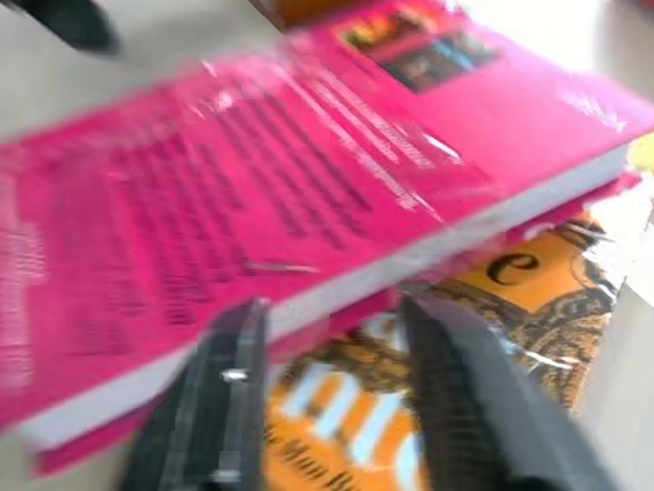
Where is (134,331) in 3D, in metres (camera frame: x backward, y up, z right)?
(-0.149, -0.024, -0.054)

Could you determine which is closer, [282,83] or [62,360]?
[62,360]

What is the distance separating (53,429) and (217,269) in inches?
2.49

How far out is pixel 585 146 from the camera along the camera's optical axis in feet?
0.574

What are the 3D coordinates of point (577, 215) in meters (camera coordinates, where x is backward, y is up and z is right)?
(-0.197, 0.010, 0.087)

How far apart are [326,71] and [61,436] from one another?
0.532 feet

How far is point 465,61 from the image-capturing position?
0.690ft

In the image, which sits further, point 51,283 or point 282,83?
point 282,83

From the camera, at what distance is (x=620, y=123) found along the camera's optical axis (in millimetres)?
179

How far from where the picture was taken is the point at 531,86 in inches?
7.70

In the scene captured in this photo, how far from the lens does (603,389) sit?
0.600 ft

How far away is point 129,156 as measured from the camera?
201 mm

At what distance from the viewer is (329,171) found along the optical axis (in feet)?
0.598

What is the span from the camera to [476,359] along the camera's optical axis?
7.2 cm

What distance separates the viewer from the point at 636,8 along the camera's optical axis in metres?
0.316

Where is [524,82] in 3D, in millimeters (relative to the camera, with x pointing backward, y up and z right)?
(-198, 58, 69)

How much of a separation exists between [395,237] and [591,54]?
20.3cm

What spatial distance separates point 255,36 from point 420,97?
155mm

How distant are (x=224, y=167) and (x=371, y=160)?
0.052 m

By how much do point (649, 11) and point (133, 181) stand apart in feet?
0.971
